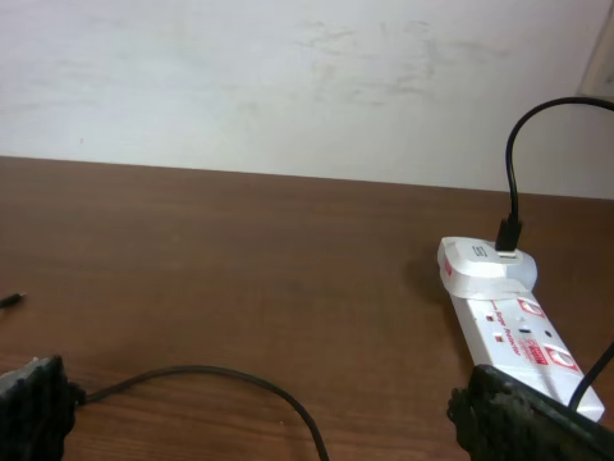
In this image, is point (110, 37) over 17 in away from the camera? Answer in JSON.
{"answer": true}

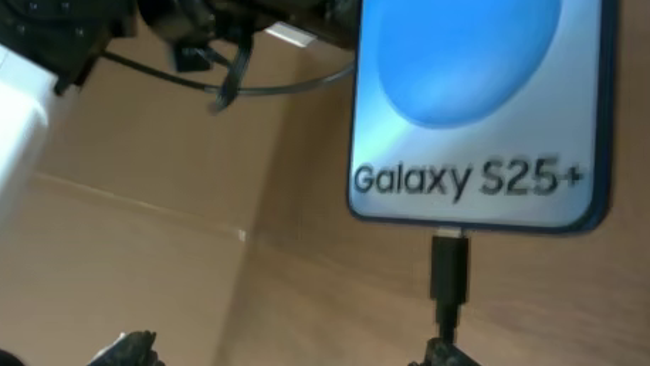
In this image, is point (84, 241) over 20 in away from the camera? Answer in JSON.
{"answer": true}

